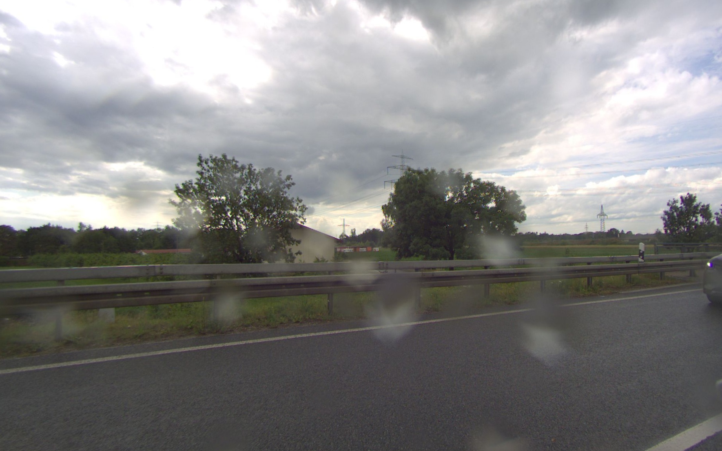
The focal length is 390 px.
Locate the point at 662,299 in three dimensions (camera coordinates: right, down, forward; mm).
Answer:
(6697, 1586, 8596)

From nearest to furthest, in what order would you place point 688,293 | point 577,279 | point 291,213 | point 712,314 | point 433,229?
point 712,314
point 688,293
point 577,279
point 291,213
point 433,229

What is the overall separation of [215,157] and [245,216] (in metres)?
4.55

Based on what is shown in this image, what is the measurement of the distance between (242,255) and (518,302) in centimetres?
2548

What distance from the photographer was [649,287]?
10.6m

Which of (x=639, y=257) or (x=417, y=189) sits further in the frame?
(x=417, y=189)

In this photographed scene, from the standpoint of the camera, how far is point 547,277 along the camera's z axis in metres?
10.5

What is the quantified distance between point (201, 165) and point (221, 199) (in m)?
3.92

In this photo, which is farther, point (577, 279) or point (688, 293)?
point (577, 279)

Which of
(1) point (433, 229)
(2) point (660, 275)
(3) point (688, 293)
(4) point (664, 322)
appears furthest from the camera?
(1) point (433, 229)

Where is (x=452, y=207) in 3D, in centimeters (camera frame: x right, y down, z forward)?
(766, -145, 3253)

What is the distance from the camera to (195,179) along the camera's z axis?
1049 inches

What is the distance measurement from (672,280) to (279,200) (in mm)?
20361

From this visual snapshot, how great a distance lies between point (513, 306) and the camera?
7771 mm

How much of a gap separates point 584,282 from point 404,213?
77.9 feet

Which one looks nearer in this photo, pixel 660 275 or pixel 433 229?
pixel 660 275

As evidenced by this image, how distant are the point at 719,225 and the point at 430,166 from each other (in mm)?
53648

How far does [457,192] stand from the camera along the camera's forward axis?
3486cm

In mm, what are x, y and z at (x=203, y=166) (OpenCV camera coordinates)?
(-10990, -3959, 26981)

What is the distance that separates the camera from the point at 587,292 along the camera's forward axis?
9.48 meters

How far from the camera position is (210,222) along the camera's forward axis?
26051mm

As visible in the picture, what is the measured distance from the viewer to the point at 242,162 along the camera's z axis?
25.9 meters

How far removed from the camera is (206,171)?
2670 centimetres
